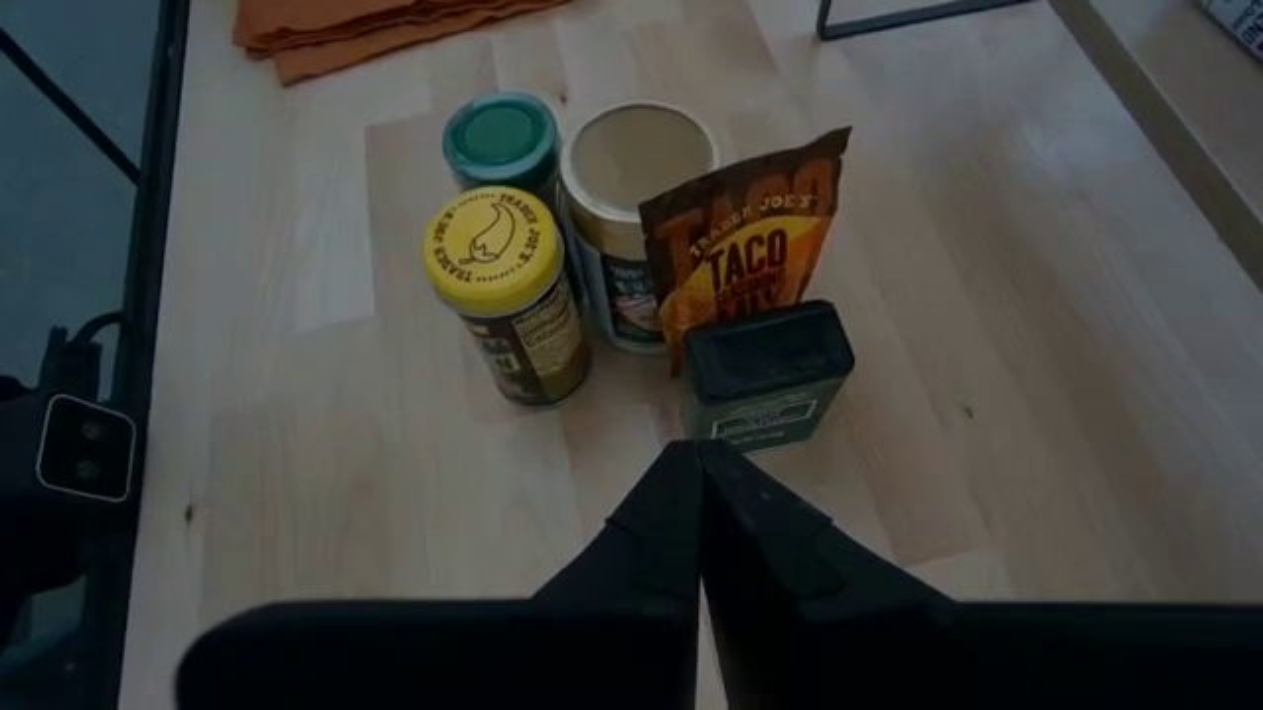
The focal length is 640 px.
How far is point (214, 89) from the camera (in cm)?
42.1
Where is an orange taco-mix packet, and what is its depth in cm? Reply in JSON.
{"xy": [735, 227], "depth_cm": 23.6}
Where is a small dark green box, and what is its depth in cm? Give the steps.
Position in the image: (770, 363)
Endpoints: (690, 398), (853, 359)
Size in the image = √((853 - 690)² + (398 - 359)²) = 168 px
Physical size ≈ 6.1 cm
Distance from the camera = focal length · physical size / size in the image = 640 · 6.1 / 168 = 23.2 cm
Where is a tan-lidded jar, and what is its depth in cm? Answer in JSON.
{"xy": [642, 146], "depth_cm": 23.8}
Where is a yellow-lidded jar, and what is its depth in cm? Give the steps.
Position in the image: (494, 249)
Endpoints: (467, 321), (562, 268)
Size in the image = √((562 - 467)² + (321 - 268)²) = 109 px
Physical size ≈ 3.9 cm
Distance from the camera = focal length · physical size / size in the image = 640 · 3.9 / 109 = 22.9 cm
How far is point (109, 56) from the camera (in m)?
0.44
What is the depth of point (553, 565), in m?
0.28
